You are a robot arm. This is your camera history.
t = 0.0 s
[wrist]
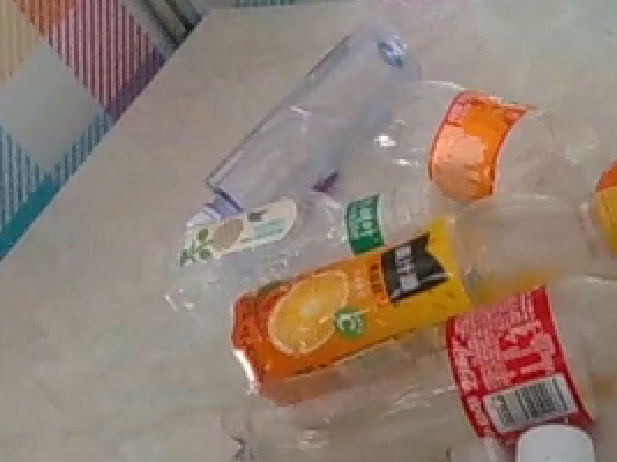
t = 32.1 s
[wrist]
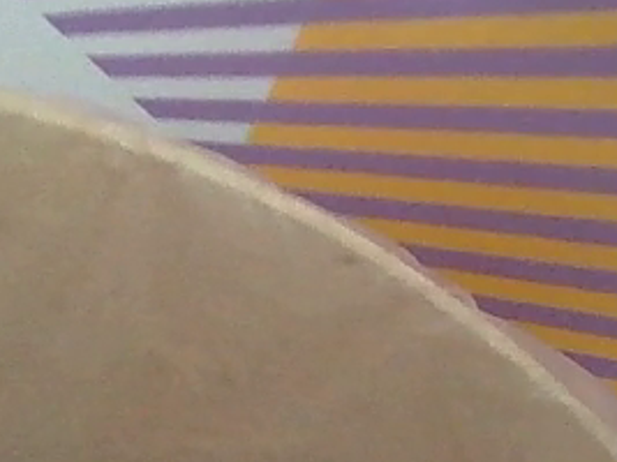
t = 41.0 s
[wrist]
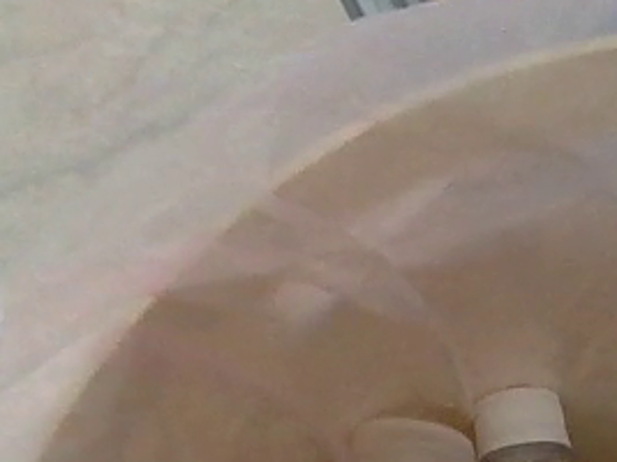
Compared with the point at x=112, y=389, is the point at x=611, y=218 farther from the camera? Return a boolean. true
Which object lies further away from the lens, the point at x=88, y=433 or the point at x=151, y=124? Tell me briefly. Probably the point at x=151, y=124.
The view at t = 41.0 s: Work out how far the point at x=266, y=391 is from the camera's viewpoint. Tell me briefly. Depth: 18.9 cm.
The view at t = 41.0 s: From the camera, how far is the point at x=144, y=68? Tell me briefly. About 53.3 cm.
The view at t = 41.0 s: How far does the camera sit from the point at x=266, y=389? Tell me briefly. Somewhere near 18.8 cm.
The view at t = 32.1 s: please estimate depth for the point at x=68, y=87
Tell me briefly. Maybe 19.4 cm.
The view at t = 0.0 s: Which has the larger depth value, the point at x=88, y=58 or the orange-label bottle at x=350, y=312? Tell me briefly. I'd go with the point at x=88, y=58.
